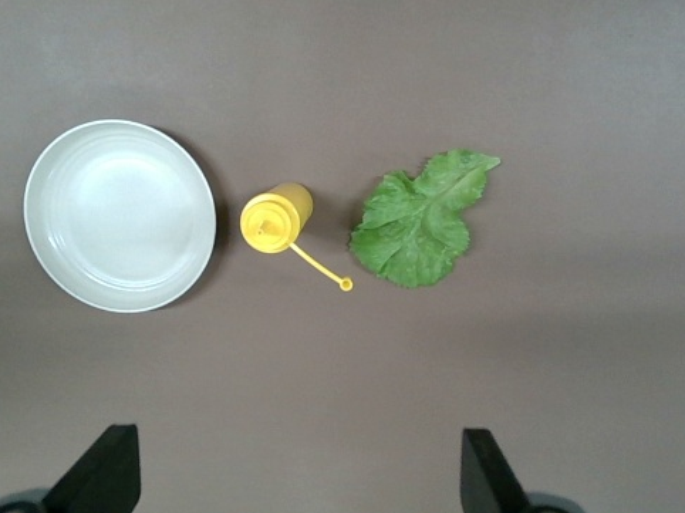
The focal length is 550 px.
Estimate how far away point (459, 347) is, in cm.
59.8
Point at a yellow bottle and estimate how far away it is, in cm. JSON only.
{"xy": [273, 218], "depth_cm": 43.0}
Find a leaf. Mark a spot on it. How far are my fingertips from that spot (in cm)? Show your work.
Where the fingertips would meet: at (305, 441), depth ≈ 16.4 cm
Leaf: at (410, 239), depth ≈ 57.4 cm
Ahead = object depth − fingertip depth = 57.4 − 16.4 = 41.0 cm
Right of the fingertips ≈ 8.1 cm
Down from the fingertips ≈ -6.1 cm
Distance = √(ahead² + right² + down²) = √(41.0² + 8.1² + (-6.1)²) = 42.2 cm
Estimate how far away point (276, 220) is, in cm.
43.0
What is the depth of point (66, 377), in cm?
62.1
